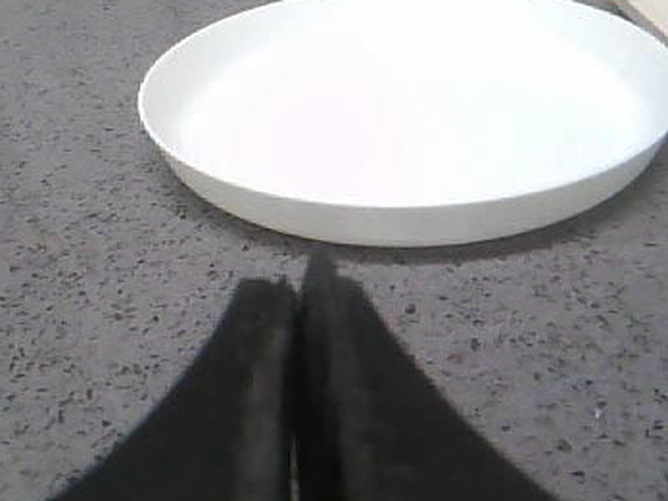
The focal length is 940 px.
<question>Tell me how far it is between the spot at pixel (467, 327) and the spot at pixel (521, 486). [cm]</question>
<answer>roughly 16.3 cm</answer>
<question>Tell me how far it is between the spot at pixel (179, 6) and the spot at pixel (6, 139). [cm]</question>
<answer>roughly 15.5 cm</answer>
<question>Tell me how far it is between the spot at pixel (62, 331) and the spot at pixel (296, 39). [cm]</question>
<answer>roughly 19.2 cm</answer>
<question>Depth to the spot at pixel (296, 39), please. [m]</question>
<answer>roughly 0.394 m</answer>
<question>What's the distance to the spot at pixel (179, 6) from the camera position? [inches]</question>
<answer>roughly 18.5 in</answer>
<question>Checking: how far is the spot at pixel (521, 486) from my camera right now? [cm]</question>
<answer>roughly 7.8 cm</answer>
